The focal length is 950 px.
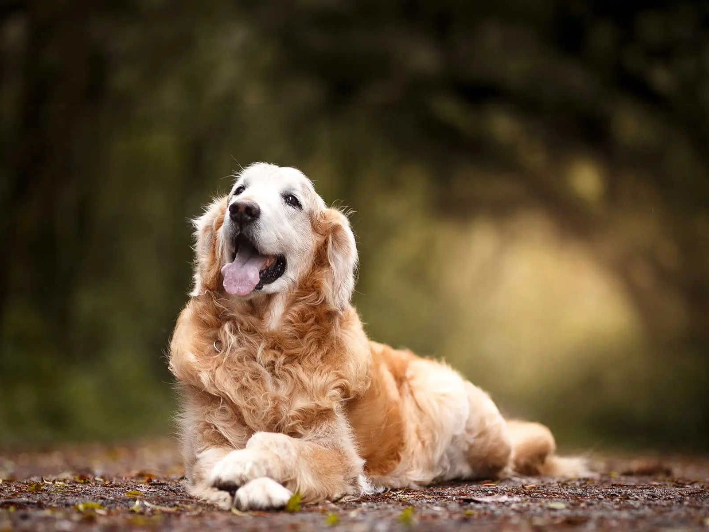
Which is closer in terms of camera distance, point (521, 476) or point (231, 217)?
point (231, 217)

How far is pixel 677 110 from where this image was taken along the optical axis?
1529 centimetres

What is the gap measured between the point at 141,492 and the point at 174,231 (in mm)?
13067

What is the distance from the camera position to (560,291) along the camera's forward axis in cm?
2830

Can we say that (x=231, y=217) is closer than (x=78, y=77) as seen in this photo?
Yes

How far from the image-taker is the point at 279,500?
4.96 m

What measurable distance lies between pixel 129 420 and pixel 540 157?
9561 mm

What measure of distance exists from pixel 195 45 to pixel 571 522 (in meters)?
13.4

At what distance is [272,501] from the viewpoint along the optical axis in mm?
4934

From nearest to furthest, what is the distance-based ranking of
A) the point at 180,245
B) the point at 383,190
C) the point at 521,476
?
the point at 521,476, the point at 180,245, the point at 383,190

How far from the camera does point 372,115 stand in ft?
60.8

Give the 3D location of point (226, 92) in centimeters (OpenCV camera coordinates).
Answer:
(-244, -331, 1805)

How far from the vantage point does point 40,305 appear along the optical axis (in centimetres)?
1589

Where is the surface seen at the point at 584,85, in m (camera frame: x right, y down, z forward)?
(3.75, -2.94, 15.56)

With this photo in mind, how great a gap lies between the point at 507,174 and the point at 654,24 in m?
6.73

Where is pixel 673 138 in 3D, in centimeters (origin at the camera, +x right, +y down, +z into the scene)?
(546, -217, 1635)

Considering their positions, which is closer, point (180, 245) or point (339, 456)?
point (339, 456)

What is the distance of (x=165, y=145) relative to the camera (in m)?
18.9

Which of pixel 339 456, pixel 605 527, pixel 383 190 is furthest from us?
pixel 383 190

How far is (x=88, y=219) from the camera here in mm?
16781

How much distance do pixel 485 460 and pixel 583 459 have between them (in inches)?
59.9

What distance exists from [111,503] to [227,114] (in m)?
13.9

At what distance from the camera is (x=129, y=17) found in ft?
49.7
